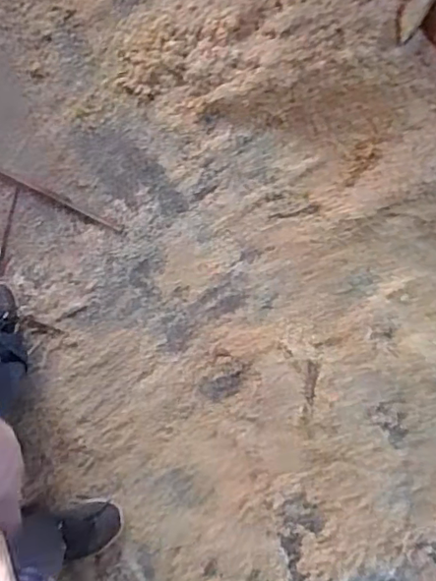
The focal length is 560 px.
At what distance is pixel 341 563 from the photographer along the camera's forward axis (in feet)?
4.33

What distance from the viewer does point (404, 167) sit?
1300 millimetres

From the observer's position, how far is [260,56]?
130.9cm

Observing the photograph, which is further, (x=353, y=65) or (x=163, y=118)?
(x=163, y=118)

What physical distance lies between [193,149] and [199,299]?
37.4 centimetres

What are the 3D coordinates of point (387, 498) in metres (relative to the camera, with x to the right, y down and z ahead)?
(0.362, 0.440, 1.324)

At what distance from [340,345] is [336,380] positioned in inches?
3.13

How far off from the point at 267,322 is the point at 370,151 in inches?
18.80

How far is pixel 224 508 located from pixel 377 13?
3.713ft

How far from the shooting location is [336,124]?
1338mm

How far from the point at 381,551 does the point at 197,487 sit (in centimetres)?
41.8

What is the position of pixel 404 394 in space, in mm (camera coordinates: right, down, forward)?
(415, 224, 1344)

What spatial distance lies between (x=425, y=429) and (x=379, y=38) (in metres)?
0.88

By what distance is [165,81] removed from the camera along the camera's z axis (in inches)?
53.53

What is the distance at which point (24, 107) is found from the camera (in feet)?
4.43

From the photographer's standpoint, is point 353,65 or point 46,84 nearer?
point 353,65

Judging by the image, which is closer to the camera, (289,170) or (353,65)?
(353,65)

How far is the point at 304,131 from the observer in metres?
1.37

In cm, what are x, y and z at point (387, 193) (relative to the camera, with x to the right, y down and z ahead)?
(39.5, -23.6, 132.6)

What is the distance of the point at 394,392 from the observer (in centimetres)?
134.4

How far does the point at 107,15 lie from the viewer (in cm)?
137.8
